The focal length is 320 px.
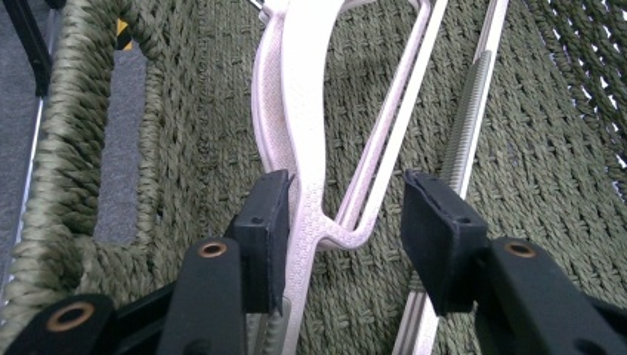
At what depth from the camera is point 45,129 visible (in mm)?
73

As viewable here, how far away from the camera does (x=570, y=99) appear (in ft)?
0.71

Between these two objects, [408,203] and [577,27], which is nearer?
[408,203]

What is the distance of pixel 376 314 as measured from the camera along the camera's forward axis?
0.558 ft

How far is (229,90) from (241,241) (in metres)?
0.17

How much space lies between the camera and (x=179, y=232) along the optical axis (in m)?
0.15

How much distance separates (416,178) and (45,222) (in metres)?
0.09

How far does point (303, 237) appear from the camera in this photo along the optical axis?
0.10 metres

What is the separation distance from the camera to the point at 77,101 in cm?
7.9

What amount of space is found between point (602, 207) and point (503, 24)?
0.15 meters

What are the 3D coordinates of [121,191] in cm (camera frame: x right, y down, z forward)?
(-51.0, 3.7, 84.7)

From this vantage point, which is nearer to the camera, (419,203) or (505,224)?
(419,203)

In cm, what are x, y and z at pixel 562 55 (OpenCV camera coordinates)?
(17.7, -8.7, 22.6)

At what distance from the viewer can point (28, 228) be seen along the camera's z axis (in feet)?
0.22

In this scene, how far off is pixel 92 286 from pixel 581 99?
28.3 cm

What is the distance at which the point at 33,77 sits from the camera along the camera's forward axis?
1.00 m

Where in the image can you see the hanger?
(296, 139)

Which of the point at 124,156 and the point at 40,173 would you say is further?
the point at 124,156
